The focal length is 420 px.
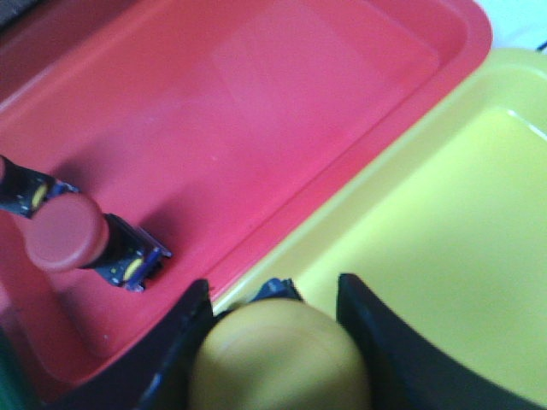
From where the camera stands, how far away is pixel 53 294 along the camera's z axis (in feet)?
0.884

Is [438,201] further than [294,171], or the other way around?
[294,171]

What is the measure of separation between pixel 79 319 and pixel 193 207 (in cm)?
9.8

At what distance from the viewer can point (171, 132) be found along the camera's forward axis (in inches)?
11.69

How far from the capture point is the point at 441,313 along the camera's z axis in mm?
225

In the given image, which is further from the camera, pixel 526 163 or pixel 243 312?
pixel 526 163

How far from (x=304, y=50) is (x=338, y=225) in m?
0.132

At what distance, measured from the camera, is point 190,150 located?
289mm

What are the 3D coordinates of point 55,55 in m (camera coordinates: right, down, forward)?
(-0.166, -0.107, 0.326)

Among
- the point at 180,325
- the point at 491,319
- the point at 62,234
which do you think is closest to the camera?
the point at 180,325

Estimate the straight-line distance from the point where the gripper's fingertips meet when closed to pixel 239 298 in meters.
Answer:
0.113

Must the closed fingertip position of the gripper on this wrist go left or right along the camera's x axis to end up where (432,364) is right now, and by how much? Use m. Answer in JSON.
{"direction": "right", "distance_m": 0.024}

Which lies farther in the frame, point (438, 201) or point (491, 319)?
point (438, 201)

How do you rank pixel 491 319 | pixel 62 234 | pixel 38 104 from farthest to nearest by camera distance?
1. pixel 38 104
2. pixel 491 319
3. pixel 62 234

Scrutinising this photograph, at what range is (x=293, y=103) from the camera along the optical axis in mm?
284

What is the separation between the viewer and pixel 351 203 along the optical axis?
23.5 centimetres

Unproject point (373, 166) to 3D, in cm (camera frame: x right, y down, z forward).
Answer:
(5.6, -1.6, 22.9)

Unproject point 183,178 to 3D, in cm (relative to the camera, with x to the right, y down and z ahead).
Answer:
(-5.9, -1.2, 28.4)

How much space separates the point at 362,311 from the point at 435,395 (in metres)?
0.030

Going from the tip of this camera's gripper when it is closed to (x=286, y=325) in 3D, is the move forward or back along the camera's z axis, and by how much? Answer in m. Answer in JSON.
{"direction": "back", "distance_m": 0.032}

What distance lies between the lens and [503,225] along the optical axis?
233mm

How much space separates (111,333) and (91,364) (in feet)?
0.067

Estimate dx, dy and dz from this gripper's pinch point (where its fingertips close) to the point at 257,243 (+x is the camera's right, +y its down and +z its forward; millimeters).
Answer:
(-10, -6, 110)

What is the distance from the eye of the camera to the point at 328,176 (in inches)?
9.11

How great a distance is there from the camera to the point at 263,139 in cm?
28.0

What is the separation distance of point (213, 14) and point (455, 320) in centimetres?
26.7

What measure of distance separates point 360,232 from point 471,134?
9.0 centimetres
